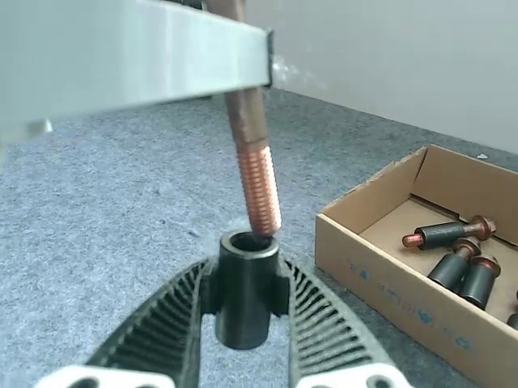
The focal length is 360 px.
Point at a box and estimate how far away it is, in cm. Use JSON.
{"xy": [438, 185], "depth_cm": 32.9}
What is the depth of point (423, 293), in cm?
21.0
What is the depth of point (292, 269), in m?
0.114
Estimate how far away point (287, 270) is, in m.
0.114
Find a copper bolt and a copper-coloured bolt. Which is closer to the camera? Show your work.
Copper bolt: at (252, 171), depth ≈ 10.5 cm
Copper-coloured bolt: at (426, 238), depth ≈ 28.4 cm
Depths: 10.5 < 28.4
Closer to the camera: copper bolt
